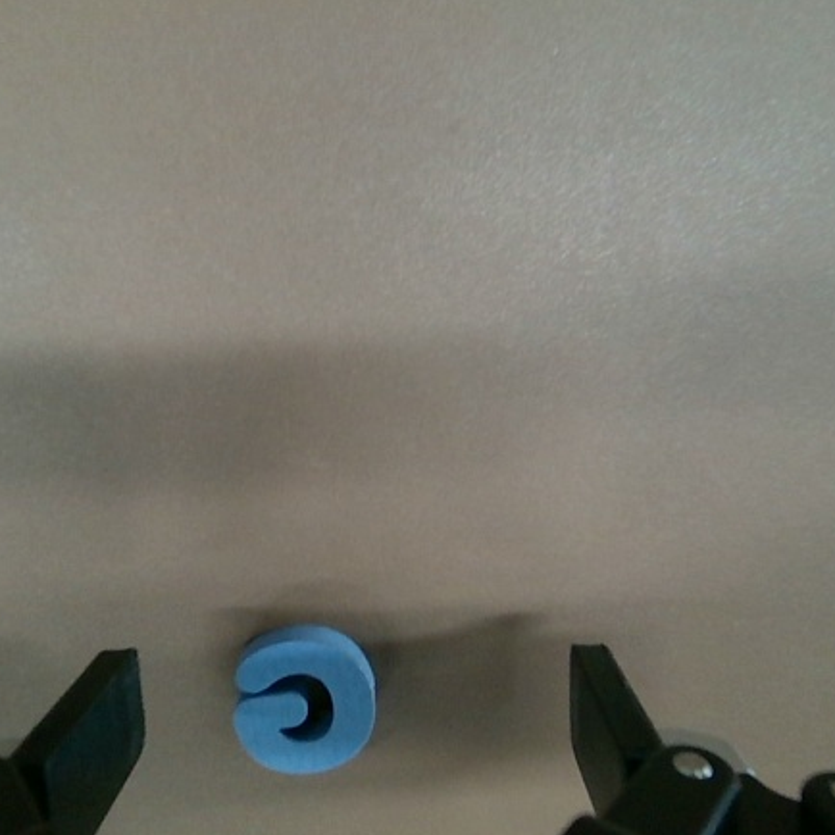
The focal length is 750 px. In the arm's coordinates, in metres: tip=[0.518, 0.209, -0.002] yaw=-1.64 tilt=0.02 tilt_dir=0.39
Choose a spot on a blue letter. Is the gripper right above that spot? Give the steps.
Blue letter: pixel (306, 699)
Where the gripper would land: (355, 662)
Gap right in the picture ≈ -0.011 m
Gap up in the picture ≈ -0.009 m
Picture right, in the arm's axes = (cos(yaw), sin(yaw)) = (cos(-1.64), sin(-1.64)) = (-0.069, -0.998)
Picture up, in the arm's axes = (-sin(yaw), cos(yaw)) = (0.998, -0.069)
Move = gap right * picture right + gap up * picture up = -0.011 * (-0.069, -0.998) + (-0.009) * (0.998, -0.069) = (-0.008, 0.012) m
Target = tip + move = (0.518, 0.209) + (-0.008, 0.012) = (0.510, 0.221) m
Distance to move = sqrt((-0.008)^2 + 0.012^2) = 0.014 m
Lined up (within 0.02 m)? 0.014 < 0.02, so yes
